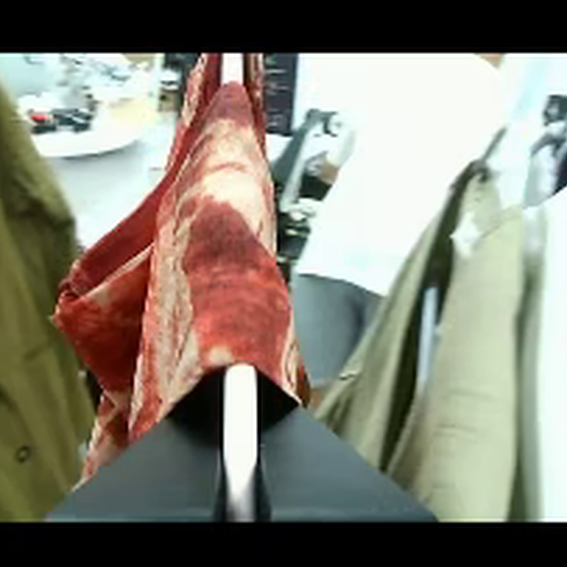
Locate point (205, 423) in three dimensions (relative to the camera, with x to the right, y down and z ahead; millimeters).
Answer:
(-16, 28, 126)

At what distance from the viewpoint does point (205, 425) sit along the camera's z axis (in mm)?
125

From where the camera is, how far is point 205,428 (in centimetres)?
12.4

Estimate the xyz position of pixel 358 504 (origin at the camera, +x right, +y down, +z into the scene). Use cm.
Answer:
(1.2, 3.4, 9.9)

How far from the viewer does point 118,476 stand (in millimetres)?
104

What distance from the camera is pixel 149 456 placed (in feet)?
0.36

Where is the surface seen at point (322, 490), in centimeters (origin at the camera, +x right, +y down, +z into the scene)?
(0.6, 3.3, 10.2)

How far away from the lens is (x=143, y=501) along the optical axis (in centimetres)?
9.7

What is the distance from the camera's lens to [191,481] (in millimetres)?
104

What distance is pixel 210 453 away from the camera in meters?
0.12

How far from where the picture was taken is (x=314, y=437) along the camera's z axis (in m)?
0.12

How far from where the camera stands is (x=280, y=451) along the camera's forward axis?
116mm
